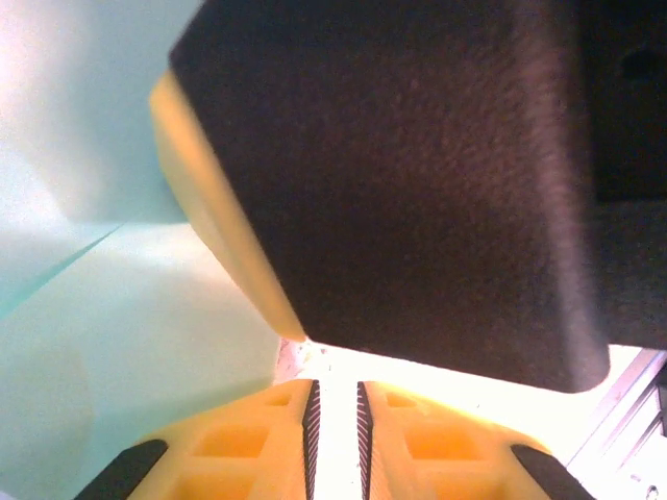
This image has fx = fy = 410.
the point at column 96, row 152 range from camera	0.07 m
camera range to the point at column 472, row 453	0.06 m
the point at column 399, row 449 camera distance	0.06 m
closer to camera (the point at column 486, row 388 vs the point at column 101, row 172)	the point at column 101, row 172
depth of the point at column 582, row 402	0.18 m
the point at column 402, row 372 depth value	0.12 m
